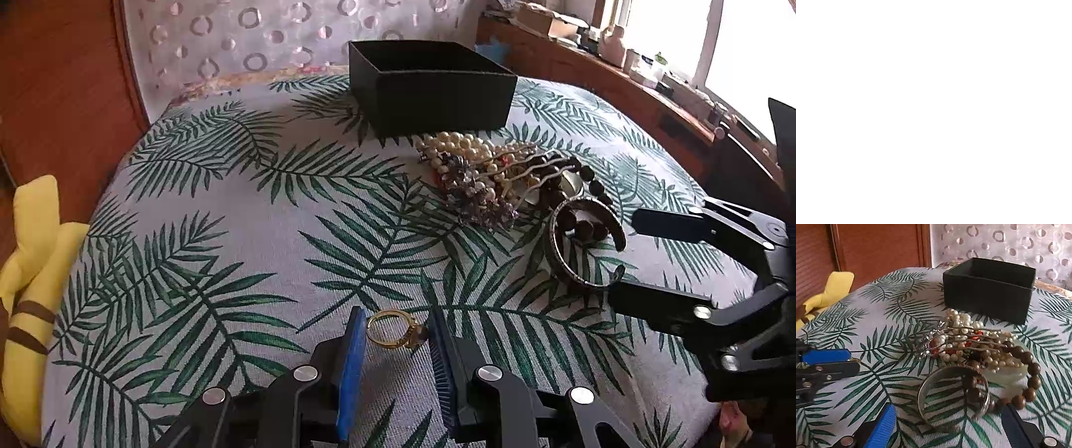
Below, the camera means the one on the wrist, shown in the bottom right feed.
depth from camera for the point at (947, 335)
Report lengths in mm. Number only.
Answer: 201
How much extra depth does the point at (880, 357) have over the point at (812, 437) in mm? Number only.
Answer: 81
From the point at (959, 361), how far is the point at (1041, 304) in mm? Number only.
Answer: 208
Let me know whether the point at (1041, 304) is farther from the camera than 400 mm. Write 1 for yes and 0 for no.
Answer: 0
quick q: the point at (1018, 265) farther from cam than the point at (947, 317)? Write 1 for yes and 0 for no.
Answer: 1
Find the depth of the point at (959, 361). Report lengths in mm. Number only.
Answer: 184
